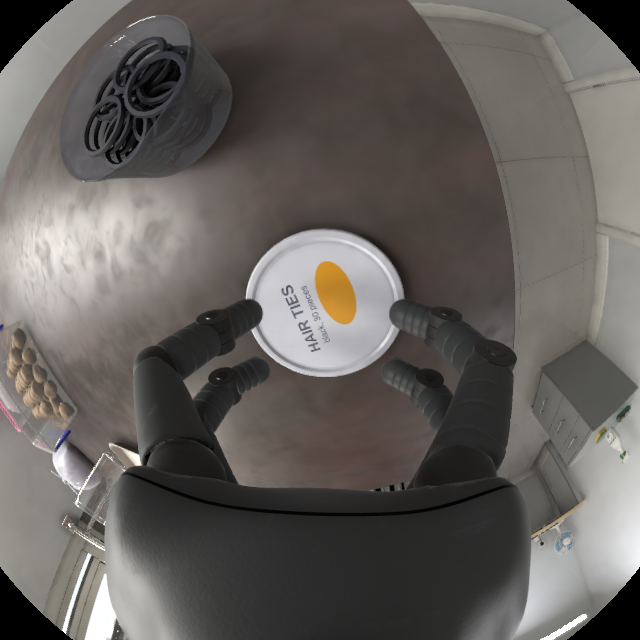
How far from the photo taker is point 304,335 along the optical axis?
17.6 centimetres

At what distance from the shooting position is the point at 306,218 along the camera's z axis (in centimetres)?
14.7

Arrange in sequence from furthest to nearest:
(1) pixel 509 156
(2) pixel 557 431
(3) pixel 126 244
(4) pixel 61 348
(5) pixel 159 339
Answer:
(2) pixel 557 431 > (1) pixel 509 156 > (4) pixel 61 348 > (5) pixel 159 339 > (3) pixel 126 244

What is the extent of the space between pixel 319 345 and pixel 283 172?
4.85 inches

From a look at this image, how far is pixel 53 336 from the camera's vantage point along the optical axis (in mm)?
206

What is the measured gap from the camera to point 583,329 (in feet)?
3.20

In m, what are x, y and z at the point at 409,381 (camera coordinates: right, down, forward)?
(0.047, 0.032, 0.120)

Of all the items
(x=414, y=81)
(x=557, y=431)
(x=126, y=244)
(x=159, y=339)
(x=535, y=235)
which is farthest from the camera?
(x=557, y=431)

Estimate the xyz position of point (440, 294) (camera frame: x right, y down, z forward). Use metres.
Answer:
(0.090, -0.019, 0.166)

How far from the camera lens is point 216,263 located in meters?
0.16

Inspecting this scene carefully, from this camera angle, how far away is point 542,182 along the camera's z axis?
662mm

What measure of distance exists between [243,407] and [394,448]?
0.578 ft

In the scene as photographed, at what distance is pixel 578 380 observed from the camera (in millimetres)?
850

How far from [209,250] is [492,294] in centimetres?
22.1

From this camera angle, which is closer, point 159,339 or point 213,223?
point 213,223

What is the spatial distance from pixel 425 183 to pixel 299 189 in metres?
0.08

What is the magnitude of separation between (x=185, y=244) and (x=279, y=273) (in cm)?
7.7

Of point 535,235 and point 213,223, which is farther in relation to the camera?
point 535,235

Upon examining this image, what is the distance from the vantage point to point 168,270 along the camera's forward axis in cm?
16.4

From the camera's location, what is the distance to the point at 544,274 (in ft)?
2.81

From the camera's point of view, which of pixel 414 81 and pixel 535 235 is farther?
pixel 535 235

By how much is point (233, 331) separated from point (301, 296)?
0.07 metres

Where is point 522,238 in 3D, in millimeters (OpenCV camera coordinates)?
(924, -372, 797)
